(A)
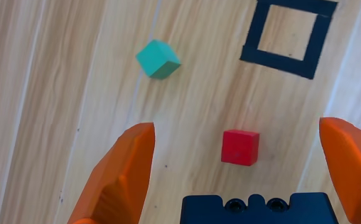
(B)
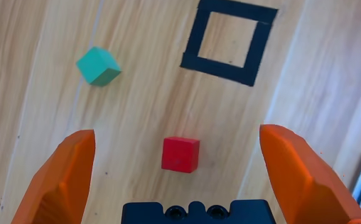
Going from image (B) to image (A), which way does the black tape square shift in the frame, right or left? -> right
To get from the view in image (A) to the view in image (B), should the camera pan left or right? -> right
